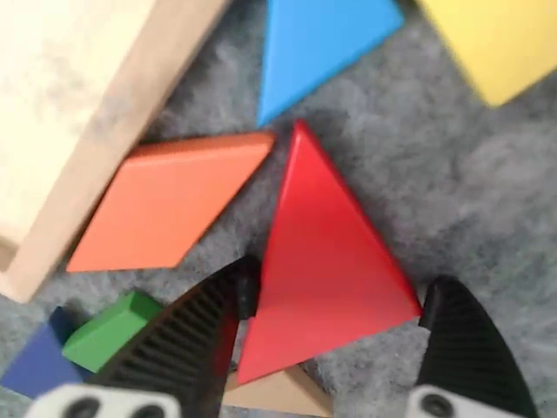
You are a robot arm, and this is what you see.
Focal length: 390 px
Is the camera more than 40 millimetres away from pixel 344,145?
Yes.
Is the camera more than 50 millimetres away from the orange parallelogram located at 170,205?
Yes.
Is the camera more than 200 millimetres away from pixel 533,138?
No.
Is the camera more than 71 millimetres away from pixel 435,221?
Yes.
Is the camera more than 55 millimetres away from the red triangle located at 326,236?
Yes.
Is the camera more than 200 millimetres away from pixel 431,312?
No.
